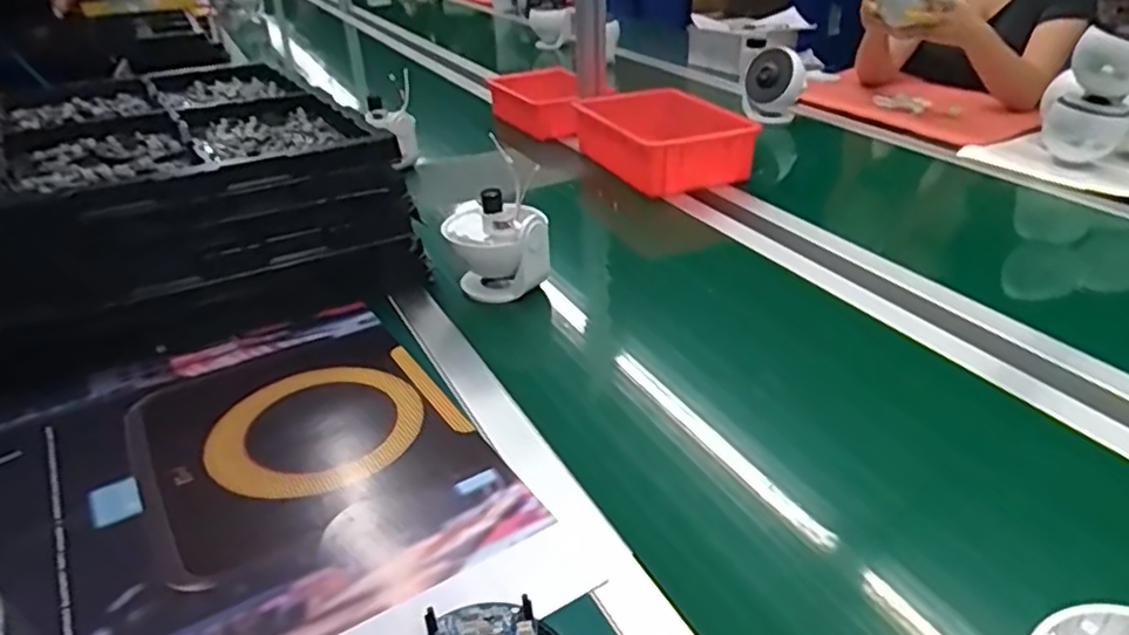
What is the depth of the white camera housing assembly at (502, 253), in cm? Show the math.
Opposite edges: (494, 188), (494, 304)
True size ≈ 13.6 cm
Size in pixels = 304 - 188 = 116 px
Focal length ≈ 710 px
Distance from the camera = focal length * true size / size in pixels = 710 * 13.6 / 116 = 83.2 cm
